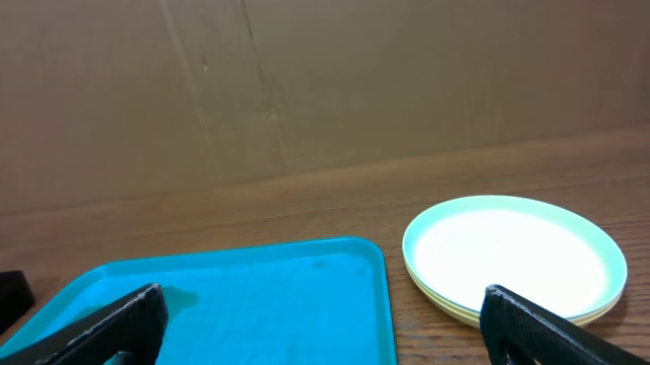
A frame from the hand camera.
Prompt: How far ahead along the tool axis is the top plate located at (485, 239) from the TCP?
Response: The top plate located at (485, 239): 23.2 centimeters.

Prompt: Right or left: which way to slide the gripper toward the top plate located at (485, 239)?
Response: My answer: right.

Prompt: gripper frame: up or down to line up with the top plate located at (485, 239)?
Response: The gripper should go down.

